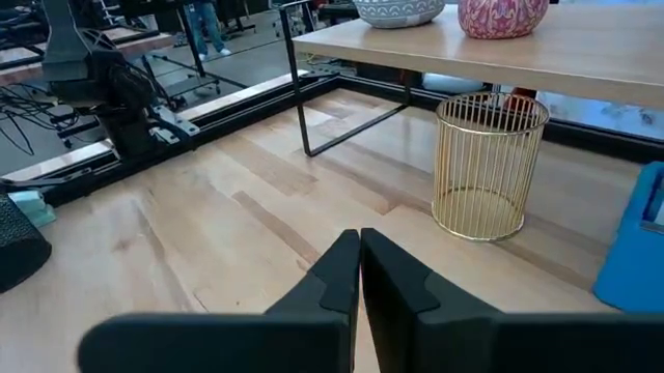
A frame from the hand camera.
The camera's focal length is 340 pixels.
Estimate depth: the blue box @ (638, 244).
Maybe 0.196 meters.
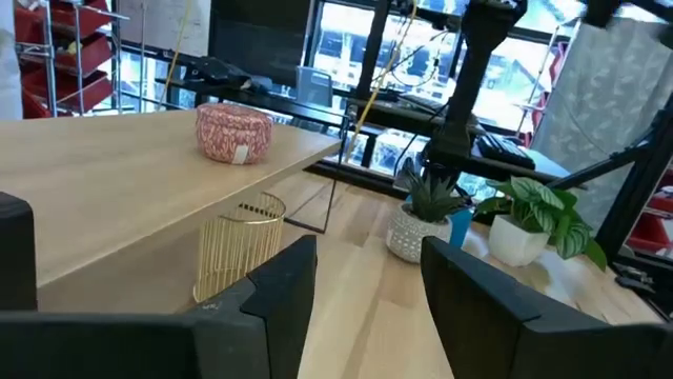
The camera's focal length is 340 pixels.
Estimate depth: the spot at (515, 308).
Maybe 0.062 meters.
